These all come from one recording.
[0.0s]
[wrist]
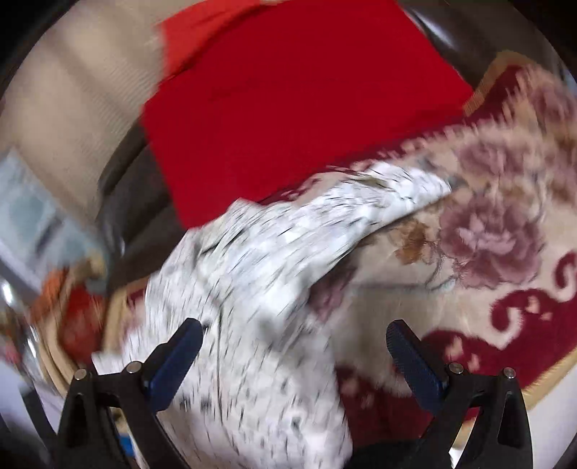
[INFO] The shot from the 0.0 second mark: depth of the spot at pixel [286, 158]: 43.7 cm
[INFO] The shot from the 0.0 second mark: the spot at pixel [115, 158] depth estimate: 54.2 cm
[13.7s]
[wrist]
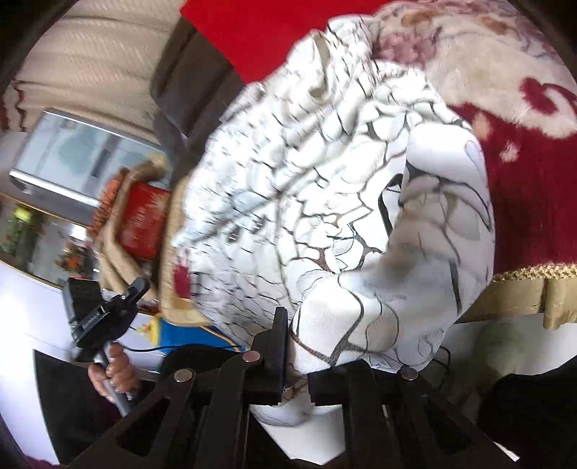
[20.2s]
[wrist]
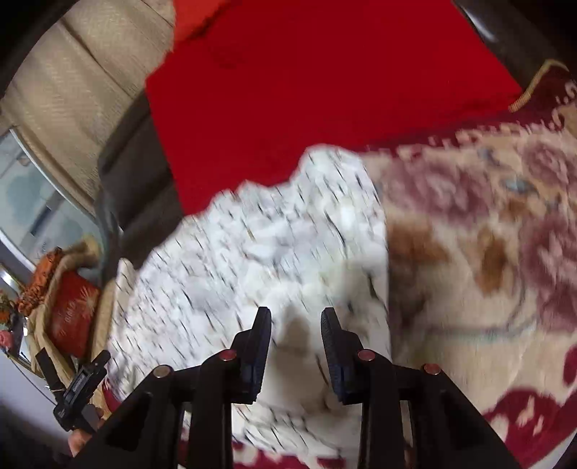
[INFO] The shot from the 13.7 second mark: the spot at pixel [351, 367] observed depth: 8.0 cm
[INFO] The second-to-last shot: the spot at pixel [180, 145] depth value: 79.3 cm
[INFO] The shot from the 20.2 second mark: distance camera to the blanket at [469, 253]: 11.8 cm
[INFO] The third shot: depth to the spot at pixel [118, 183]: 51.2 cm
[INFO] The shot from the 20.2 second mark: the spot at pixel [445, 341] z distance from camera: 10.1 cm
